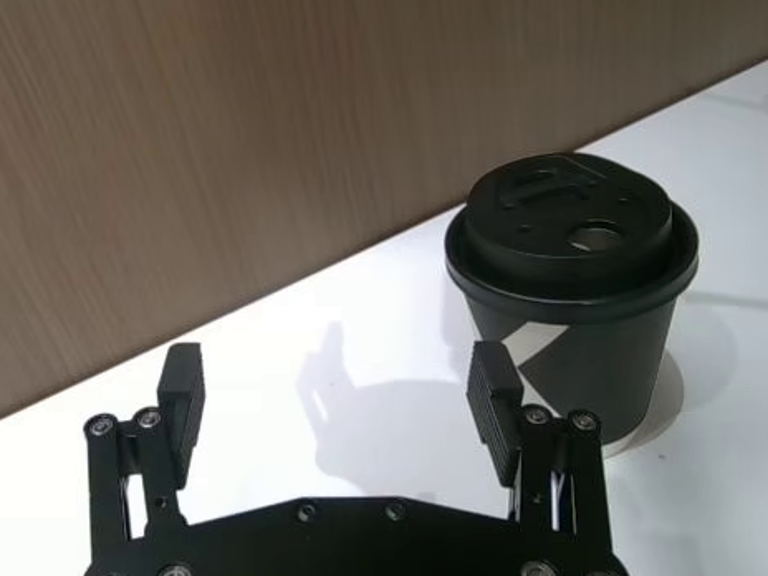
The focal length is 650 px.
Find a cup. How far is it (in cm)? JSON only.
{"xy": [570, 250], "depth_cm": 20.3}
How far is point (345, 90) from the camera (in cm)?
39.3
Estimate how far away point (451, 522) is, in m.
0.119
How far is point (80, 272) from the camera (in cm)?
36.2
